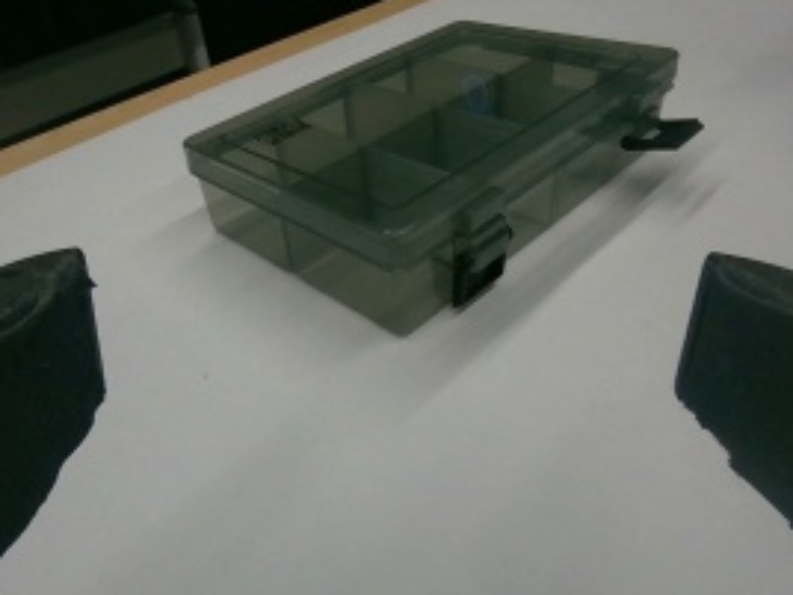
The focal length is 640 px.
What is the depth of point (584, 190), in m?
0.294
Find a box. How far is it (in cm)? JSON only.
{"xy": [386, 179], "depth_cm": 25.2}
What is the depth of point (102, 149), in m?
0.410
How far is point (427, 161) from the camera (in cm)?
30.9
